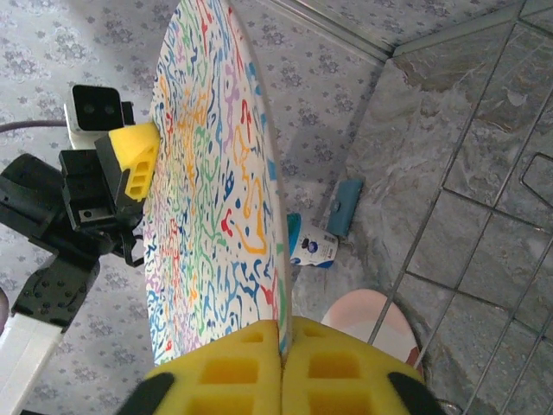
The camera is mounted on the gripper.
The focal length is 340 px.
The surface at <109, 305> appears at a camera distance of 71.0cm.
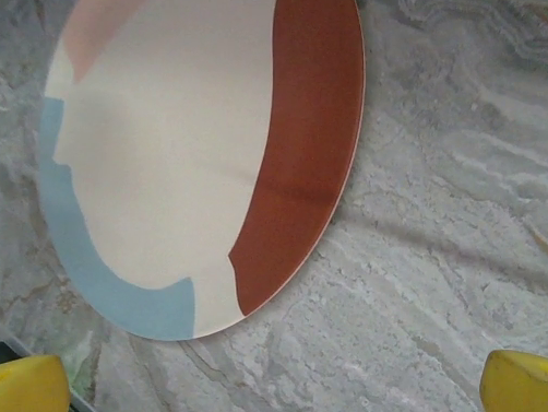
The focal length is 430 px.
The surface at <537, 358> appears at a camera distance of 8.5cm.
